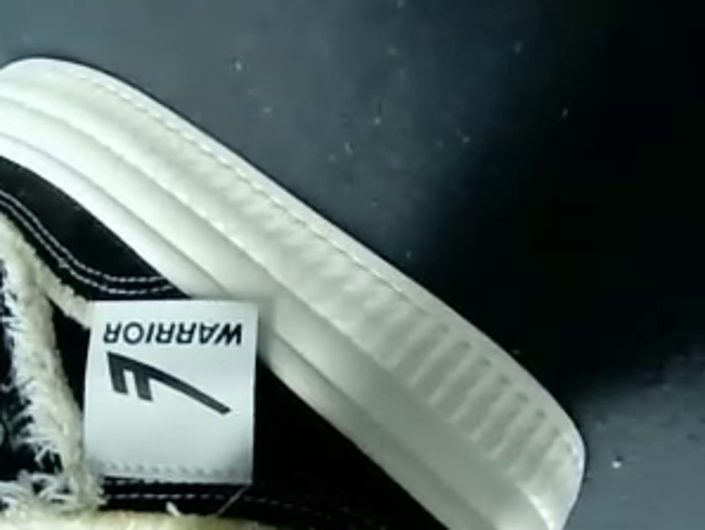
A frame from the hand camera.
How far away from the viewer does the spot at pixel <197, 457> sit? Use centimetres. 8.5
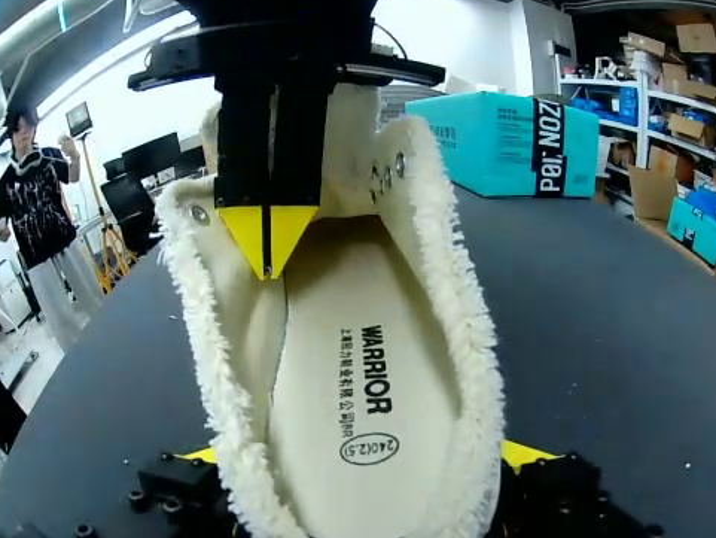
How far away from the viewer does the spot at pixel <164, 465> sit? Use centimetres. 6.3
